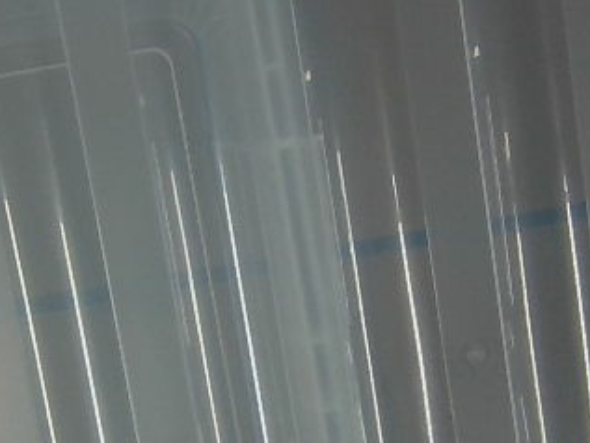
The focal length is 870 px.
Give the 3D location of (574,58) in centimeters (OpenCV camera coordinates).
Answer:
(10.3, -6.0, 33.2)

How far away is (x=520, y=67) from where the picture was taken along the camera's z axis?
1.084 feet

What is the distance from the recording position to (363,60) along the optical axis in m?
0.325

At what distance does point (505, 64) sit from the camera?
33.0 cm

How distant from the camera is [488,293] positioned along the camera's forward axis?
0.338m

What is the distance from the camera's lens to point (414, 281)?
0.336 metres

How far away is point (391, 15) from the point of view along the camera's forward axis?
0.324 metres

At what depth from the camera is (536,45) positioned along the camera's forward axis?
1.082 ft

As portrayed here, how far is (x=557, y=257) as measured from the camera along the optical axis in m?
0.339

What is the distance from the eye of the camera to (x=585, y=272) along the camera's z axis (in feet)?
1.119

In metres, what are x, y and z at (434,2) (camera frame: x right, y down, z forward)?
(0.051, -0.080, 0.325)

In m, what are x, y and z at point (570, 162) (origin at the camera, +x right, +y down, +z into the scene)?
(0.103, -0.022, 0.336)

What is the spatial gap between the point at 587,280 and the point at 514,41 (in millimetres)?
95

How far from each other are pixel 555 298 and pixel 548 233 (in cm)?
2.5
